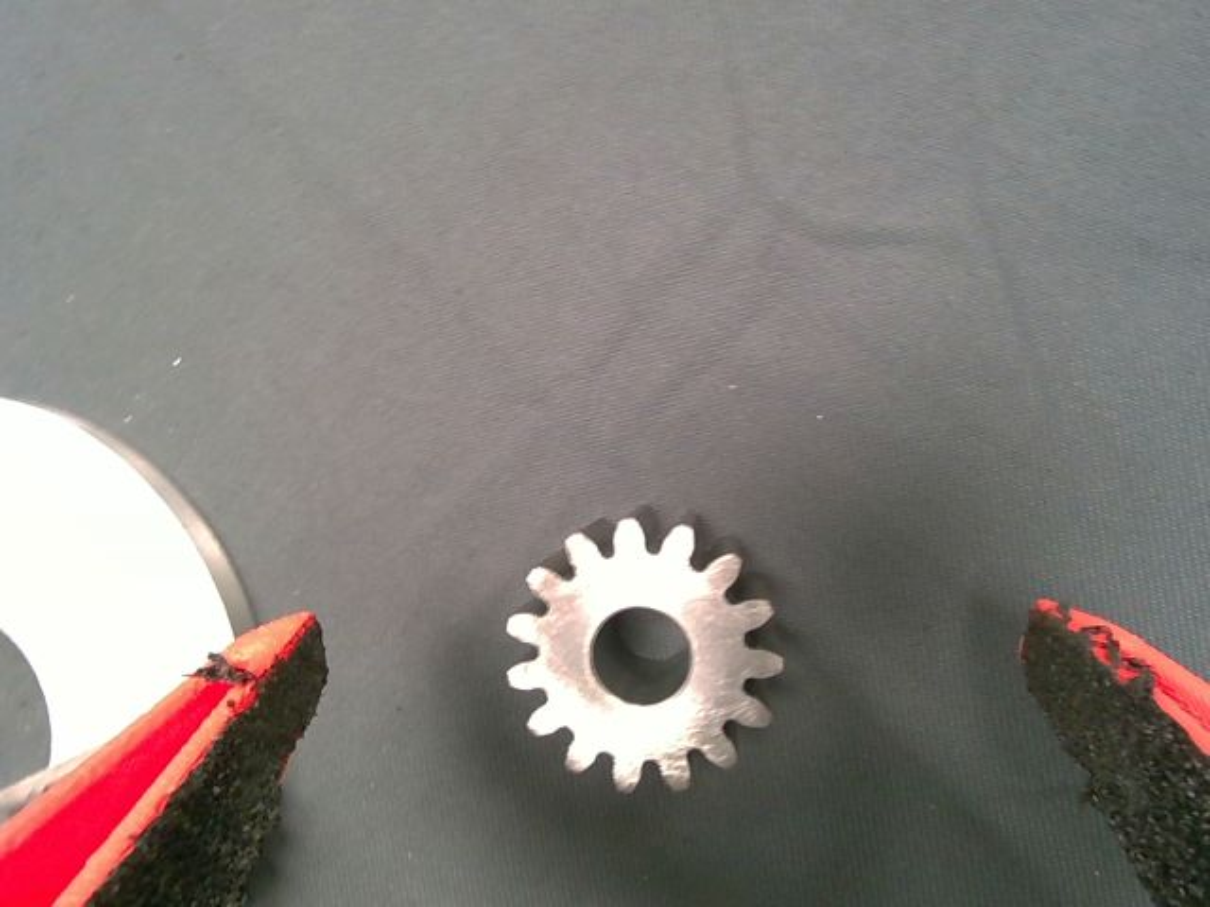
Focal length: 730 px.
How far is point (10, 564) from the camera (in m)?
0.146
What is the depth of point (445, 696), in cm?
14.0
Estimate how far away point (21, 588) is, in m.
0.146
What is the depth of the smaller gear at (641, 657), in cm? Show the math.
True size ~ 3.8 cm
Opposite edges: (567, 732), (740, 560)
Apparent size = sqrt((740 - 567)**2 + (732 - 560)**2) = 244 px
Distance from the camera = focal length * true size / apparent size = 730 * 3.8 / 244 = 11.4 cm
